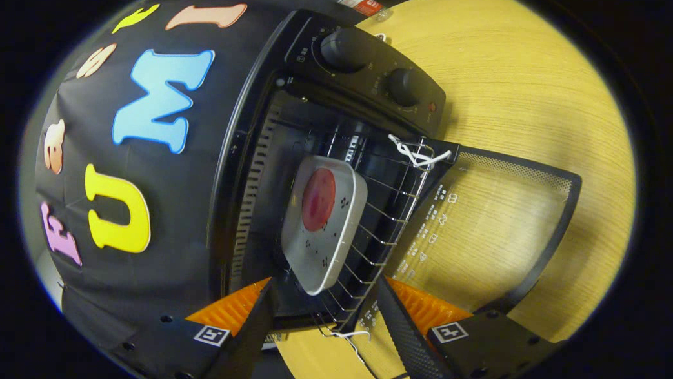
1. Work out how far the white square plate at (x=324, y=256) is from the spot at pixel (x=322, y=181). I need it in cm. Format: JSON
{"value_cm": 8.9}
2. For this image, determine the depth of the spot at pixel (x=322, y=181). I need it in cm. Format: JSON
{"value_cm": 22.3}
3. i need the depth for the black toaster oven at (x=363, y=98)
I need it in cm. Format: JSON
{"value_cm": 14.0}
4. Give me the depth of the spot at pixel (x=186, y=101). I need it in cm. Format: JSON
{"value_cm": 43.9}
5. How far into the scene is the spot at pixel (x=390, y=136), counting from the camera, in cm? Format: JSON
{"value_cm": 16.8}
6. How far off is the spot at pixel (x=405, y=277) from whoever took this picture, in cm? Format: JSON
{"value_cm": 19.5}
